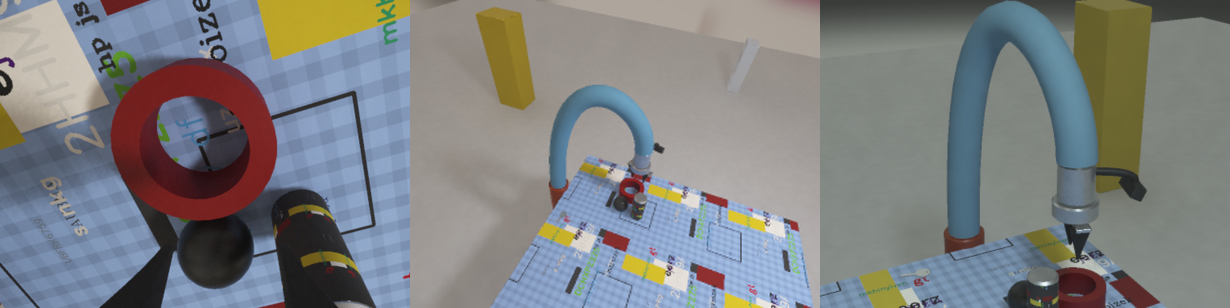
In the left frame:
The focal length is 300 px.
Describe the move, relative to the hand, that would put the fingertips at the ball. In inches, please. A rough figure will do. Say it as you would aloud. left by one inch, then down by three inches, then forward by three inches
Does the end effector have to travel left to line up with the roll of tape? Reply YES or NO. YES
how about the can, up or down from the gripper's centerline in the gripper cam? down
